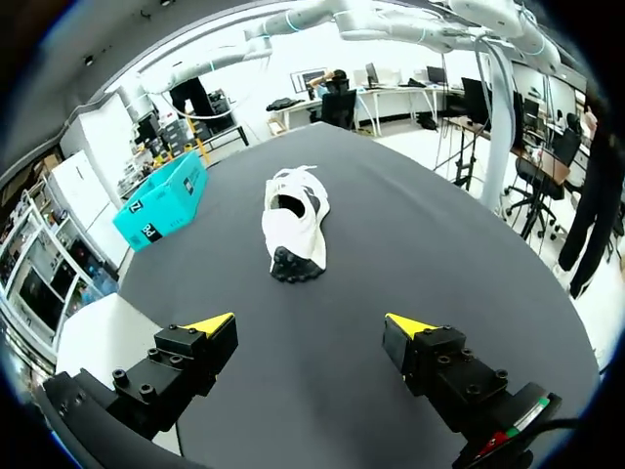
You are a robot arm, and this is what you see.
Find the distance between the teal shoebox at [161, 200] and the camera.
48.6 cm

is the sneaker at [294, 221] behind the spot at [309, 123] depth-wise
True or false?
false

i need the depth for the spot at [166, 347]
6.1 cm

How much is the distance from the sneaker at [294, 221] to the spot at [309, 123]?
330.3 cm

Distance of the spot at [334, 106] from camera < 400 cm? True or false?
true

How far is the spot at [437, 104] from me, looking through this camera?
303.3 cm

